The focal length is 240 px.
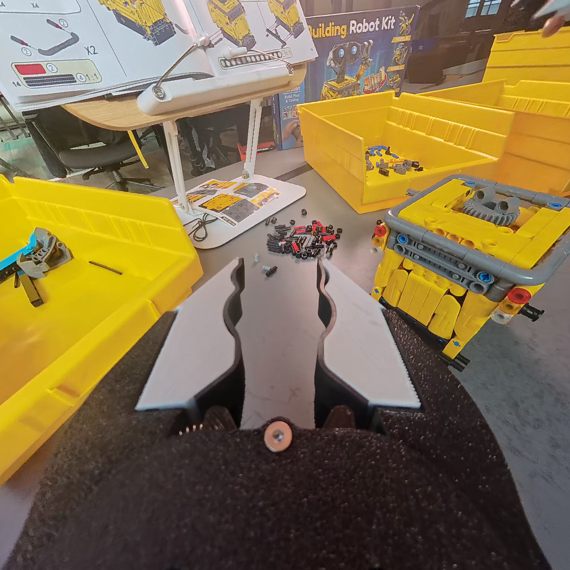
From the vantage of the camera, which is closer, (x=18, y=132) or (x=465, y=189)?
(x=465, y=189)

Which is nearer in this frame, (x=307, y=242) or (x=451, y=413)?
(x=451, y=413)

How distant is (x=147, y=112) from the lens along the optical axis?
0.751 ft

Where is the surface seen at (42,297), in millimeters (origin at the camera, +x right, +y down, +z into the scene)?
(-277, 14, 272)

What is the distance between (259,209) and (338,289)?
1.022 feet

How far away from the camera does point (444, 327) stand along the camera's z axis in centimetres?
16.2

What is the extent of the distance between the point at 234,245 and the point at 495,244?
0.894 ft

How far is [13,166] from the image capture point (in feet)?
9.042

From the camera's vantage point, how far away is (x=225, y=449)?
5.0 cm

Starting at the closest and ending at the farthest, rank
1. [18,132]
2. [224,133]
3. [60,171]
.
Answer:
[60,171], [224,133], [18,132]

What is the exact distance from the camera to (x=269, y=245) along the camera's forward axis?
31.2cm

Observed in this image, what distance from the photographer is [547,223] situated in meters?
0.134

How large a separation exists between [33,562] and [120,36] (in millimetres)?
317

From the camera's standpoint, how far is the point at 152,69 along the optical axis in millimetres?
217

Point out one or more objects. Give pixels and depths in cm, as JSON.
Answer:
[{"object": "white book stand", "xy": [197, 92], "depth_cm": 24.2}, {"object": "kit box", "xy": [357, 52], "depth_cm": 51.5}, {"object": "yellow bin", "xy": [92, 308], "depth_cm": 25.5}, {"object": "sticker sheet", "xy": [228, 197], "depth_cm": 40.1}]

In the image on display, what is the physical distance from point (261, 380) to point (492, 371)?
6.91 inches

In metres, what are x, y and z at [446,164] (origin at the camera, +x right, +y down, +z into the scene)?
(0.275, -0.206, 0.408)

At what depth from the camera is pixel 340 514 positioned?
0.136ft
